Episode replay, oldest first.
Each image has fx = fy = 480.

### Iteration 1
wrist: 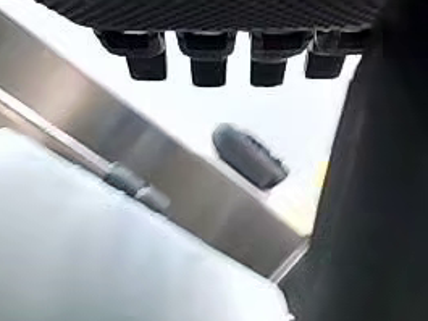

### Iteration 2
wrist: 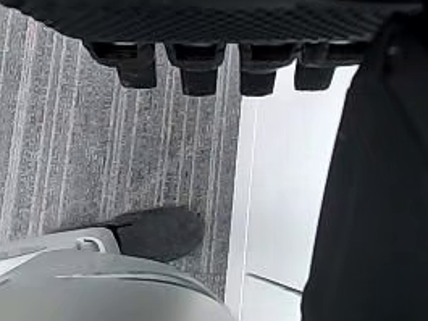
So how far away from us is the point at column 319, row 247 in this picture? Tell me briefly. It's 7.2 cm away.
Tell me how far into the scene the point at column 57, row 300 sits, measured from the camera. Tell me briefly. 8.2 cm, roughly.
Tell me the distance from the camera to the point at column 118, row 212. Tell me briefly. Roughly 60.4 cm.
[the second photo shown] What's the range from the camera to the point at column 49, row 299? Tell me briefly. I'd estimate 8.3 cm.
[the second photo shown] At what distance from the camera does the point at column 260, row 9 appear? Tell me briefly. It's about 6.2 cm away.
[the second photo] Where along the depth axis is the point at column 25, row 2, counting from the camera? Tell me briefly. Close to 6.6 cm.
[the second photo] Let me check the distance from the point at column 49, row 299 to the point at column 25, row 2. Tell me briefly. Roughly 4.9 cm.
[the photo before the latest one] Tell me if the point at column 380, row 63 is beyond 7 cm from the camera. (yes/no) No.
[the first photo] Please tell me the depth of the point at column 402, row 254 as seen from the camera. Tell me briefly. Around 5.6 cm.
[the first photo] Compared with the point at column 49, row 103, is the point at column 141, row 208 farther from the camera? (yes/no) No.
